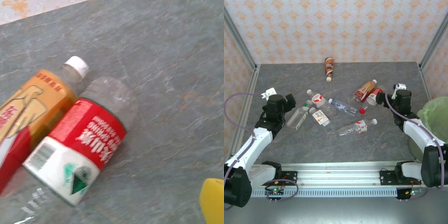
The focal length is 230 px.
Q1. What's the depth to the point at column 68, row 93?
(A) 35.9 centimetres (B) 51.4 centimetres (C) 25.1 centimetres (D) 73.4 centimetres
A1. (C)

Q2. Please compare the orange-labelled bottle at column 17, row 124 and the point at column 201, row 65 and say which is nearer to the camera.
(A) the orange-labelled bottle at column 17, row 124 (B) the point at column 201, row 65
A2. (A)

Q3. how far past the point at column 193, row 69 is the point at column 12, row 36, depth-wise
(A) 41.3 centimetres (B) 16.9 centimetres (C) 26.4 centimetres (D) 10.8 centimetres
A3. (D)

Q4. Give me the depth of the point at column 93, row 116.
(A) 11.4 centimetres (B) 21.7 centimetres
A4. (B)

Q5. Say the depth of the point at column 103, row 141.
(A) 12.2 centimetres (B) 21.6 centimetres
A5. (B)

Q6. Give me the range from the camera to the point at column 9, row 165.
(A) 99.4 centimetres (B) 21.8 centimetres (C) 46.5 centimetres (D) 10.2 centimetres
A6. (B)

